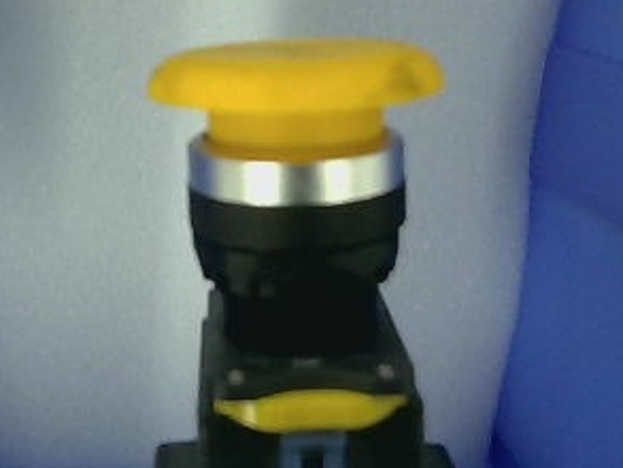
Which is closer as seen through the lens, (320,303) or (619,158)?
(320,303)

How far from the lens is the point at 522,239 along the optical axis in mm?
261

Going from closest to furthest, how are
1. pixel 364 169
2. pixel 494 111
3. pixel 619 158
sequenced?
pixel 364 169 → pixel 619 158 → pixel 494 111

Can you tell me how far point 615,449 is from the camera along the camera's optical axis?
0.218m

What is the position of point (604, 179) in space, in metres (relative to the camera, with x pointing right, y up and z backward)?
(0.064, 0.012, -0.223)

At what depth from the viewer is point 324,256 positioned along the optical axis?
0.415 ft

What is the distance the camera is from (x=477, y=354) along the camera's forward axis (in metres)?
0.269

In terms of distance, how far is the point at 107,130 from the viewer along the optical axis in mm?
236

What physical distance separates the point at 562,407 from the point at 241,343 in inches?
5.22

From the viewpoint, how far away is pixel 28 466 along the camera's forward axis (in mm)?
259

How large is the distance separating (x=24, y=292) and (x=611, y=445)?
14.1 centimetres

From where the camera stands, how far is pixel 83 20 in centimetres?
22.7

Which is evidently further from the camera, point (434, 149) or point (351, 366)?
point (434, 149)

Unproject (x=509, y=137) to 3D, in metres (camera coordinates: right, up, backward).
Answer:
(0.049, 0.025, -0.252)

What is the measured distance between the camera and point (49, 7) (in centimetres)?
22.5

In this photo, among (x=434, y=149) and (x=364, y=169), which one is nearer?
(x=364, y=169)

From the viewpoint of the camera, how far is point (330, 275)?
5.03 inches

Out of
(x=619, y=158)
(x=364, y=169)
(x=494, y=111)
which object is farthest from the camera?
(x=494, y=111)

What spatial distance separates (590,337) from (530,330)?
3.0cm

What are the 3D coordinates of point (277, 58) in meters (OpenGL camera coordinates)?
(-0.004, 0.023, -0.127)

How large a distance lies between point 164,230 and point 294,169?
0.128 metres

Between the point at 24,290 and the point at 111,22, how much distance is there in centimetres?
7.1

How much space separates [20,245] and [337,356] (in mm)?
135
